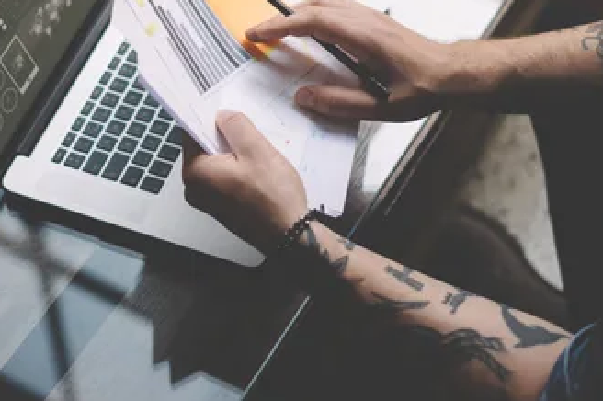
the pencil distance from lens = 1.39 m
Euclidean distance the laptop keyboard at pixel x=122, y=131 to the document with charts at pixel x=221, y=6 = 0.13 m
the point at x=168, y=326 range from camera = 1.31 m
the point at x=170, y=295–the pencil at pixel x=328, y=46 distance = 0.24 m
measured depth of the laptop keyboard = 1.38 m
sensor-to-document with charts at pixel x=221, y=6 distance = 1.39 m
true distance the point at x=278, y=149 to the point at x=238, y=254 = 0.09 m
